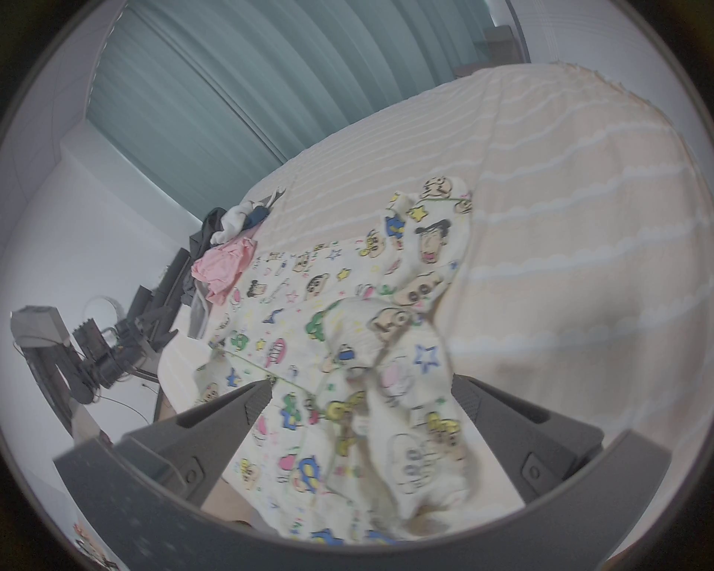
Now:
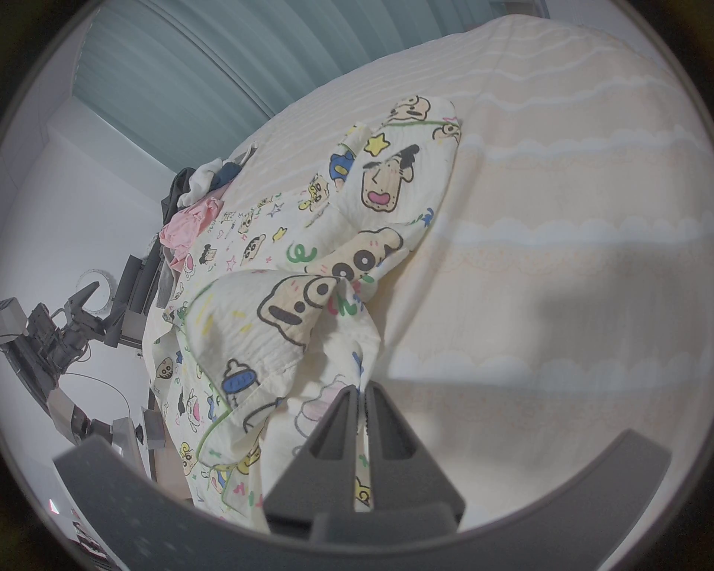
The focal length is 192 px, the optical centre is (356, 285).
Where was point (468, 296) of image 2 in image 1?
[486, 306]
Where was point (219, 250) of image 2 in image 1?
[271, 285]
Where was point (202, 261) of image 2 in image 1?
[250, 294]
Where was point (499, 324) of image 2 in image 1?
[504, 318]
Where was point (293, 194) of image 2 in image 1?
[349, 242]
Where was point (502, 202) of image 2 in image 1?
[499, 252]
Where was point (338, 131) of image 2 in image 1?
[373, 189]
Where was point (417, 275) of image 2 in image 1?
[457, 298]
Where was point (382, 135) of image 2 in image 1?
[422, 207]
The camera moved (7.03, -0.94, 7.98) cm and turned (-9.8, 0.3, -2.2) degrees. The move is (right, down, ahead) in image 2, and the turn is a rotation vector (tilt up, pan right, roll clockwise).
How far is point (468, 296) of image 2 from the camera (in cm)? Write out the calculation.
Match in image 1: (486, 306)
Lens distortion: too large to triangulate
Depth by eye: about 9.5 cm
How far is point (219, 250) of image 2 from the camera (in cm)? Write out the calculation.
Match in image 1: (271, 285)
Lens distortion: too large to triangulate
Depth by eye: about 30.8 cm
